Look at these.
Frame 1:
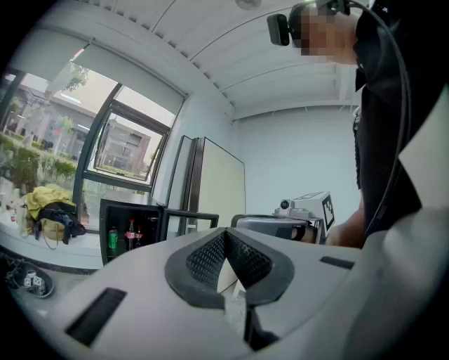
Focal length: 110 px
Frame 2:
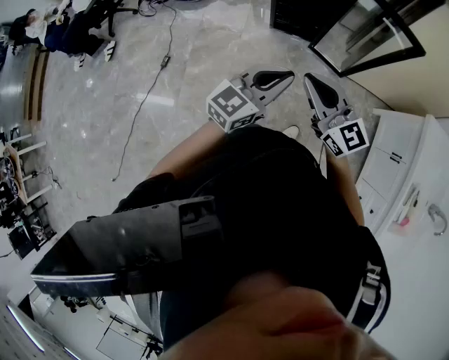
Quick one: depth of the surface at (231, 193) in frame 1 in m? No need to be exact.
1.3
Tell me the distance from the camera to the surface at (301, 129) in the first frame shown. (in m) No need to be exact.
1.3
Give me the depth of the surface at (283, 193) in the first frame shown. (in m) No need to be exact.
1.3
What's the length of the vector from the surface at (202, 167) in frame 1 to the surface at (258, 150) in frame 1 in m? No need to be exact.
1.0
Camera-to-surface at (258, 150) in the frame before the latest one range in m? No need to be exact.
1.6
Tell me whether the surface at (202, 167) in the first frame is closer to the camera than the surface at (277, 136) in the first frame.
yep
